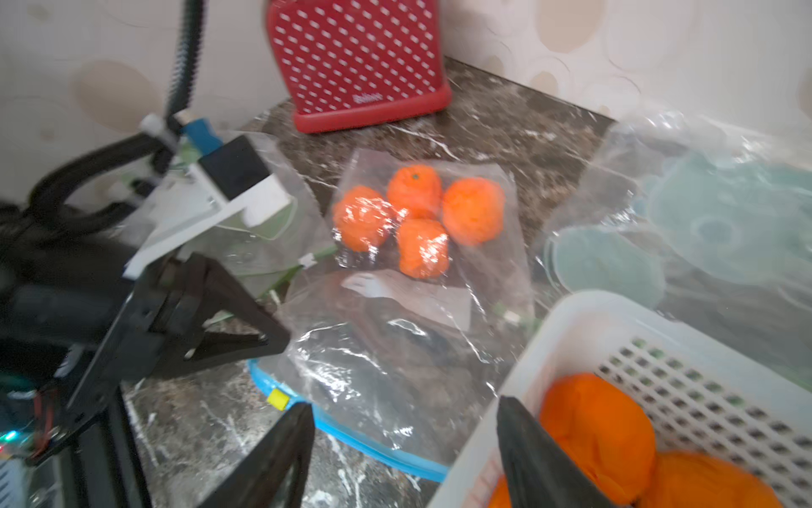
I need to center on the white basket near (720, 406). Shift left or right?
That's right.
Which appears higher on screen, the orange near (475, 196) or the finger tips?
The orange near (475, 196) is higher in the image.
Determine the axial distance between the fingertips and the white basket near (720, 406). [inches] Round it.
2 inches or so.
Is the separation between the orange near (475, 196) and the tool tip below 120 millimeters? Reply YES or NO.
NO.
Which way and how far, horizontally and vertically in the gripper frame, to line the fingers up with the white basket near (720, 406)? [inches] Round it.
Shift 8 inches to the right and 3 inches down.
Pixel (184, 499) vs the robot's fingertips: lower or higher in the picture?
Pixel (184, 499) is lower in the picture.
